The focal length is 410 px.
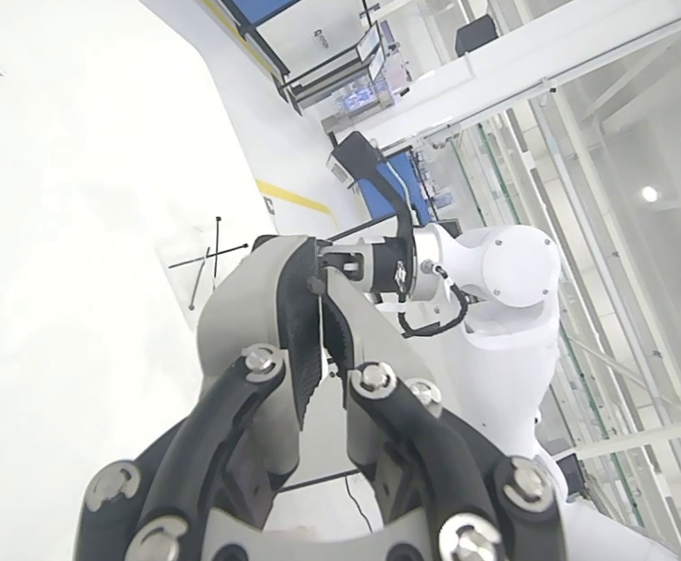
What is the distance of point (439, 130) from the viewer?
3198 millimetres

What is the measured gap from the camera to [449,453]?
0.076m

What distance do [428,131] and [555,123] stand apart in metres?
1.514

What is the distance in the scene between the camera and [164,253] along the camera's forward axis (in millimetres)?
383

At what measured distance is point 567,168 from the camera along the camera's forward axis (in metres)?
3.975

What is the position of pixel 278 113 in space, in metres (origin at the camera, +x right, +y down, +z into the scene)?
(-0.399, -1.063, 2.476)

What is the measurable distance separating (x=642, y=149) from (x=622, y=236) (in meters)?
0.841

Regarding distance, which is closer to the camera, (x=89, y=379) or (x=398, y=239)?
(x=89, y=379)

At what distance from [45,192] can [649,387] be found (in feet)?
16.297

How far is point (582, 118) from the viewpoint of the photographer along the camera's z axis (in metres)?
3.815

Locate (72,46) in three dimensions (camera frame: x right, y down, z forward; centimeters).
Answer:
(-24.4, -21.3, 33.8)

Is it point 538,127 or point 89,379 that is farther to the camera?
point 538,127

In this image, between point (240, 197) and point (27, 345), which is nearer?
point (27, 345)

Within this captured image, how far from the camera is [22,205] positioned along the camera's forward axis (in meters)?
0.254

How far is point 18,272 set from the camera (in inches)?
9.45

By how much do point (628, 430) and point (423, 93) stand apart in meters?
3.849

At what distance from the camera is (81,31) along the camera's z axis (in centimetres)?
35.5

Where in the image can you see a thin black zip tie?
(219, 253)
